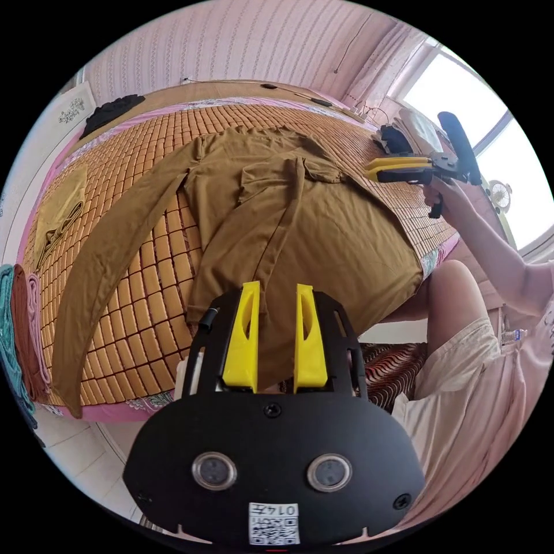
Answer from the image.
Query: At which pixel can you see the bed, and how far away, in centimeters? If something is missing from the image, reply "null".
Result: (151, 311), 15.8 centimetres
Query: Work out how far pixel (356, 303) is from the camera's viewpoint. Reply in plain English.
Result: 23.1 centimetres, roughly.
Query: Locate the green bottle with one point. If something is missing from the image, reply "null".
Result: null
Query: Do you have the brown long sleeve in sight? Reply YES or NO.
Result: YES
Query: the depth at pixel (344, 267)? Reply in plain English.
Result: Its depth is about 24.2 centimetres.
